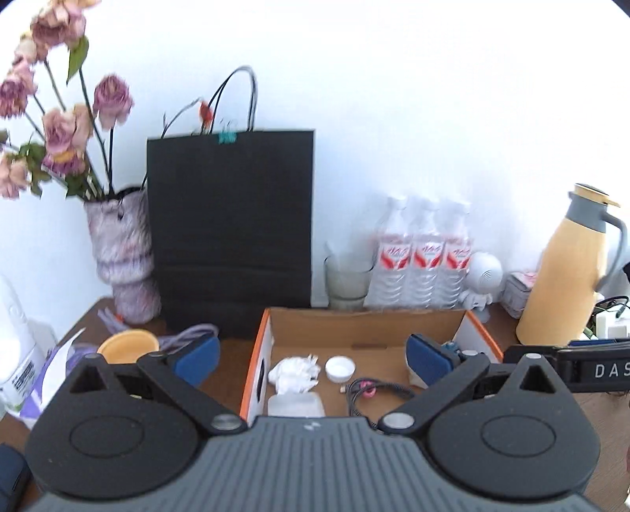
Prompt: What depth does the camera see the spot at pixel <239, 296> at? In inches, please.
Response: 17.9 inches

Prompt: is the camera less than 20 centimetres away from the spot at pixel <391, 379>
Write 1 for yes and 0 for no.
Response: 0

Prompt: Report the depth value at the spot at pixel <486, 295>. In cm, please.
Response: 53.0 centimetres

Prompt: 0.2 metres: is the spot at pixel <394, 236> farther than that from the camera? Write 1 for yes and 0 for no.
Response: 1

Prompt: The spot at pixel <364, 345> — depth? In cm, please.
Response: 46.4 centimetres

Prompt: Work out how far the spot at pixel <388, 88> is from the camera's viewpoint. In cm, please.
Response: 42.4 centimetres

